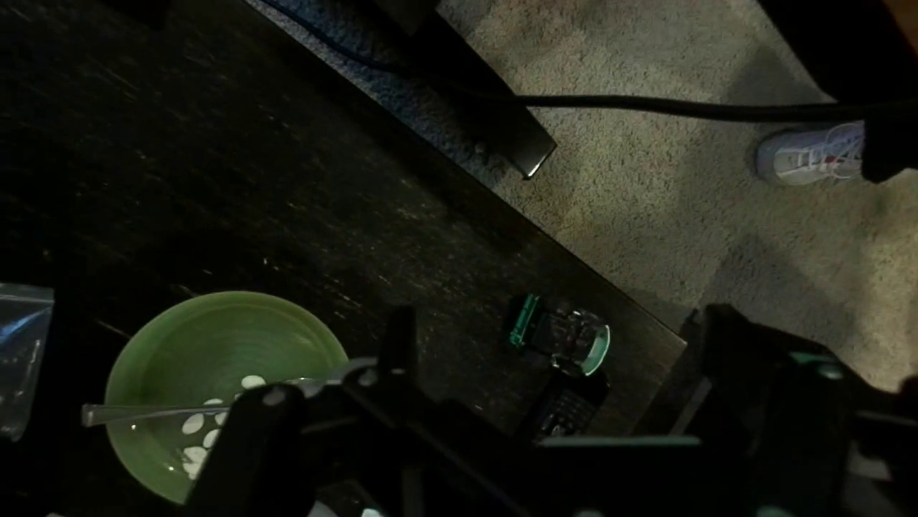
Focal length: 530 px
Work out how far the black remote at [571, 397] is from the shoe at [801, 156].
Estimated: 784 mm.

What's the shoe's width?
I'd say 97 mm.

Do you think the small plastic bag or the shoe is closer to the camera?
Going with the small plastic bag.

